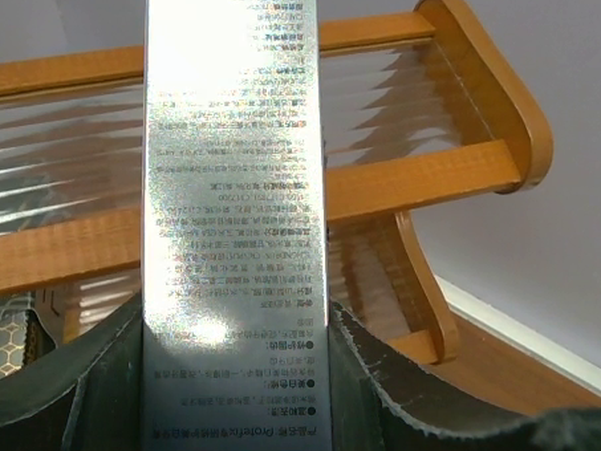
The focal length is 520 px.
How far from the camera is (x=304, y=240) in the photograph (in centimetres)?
12.6

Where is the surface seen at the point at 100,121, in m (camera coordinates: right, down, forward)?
(-0.082, -0.043, 0.206)

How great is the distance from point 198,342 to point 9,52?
1.720 feet

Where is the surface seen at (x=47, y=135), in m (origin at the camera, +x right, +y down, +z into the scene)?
(-0.101, -0.036, 0.199)

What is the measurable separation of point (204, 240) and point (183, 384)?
0.110ft

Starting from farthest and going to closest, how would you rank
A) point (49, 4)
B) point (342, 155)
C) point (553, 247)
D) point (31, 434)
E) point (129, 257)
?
point (49, 4)
point (553, 247)
point (342, 155)
point (129, 257)
point (31, 434)

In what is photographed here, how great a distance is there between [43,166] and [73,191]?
17 millimetres

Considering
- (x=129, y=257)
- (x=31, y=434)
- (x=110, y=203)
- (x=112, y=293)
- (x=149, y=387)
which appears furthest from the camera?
(x=112, y=293)

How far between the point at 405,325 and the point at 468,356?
19.2cm

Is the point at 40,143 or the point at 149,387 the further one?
the point at 40,143

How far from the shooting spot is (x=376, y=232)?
34.6 centimetres

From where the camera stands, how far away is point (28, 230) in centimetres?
17.0

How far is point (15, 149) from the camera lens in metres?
0.195

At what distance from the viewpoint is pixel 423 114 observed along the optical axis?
9.40 inches

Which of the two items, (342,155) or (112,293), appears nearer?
(342,155)

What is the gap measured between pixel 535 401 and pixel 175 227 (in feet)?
1.483

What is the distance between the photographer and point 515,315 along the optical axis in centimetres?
51.4

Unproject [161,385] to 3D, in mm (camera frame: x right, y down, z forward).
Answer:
(-32, 36, 116)

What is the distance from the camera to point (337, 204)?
19.4 cm

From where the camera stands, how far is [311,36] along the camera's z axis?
136 mm

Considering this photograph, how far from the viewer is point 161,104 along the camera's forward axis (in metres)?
0.129

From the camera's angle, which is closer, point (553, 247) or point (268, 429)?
point (268, 429)

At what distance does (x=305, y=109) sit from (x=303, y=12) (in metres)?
0.027
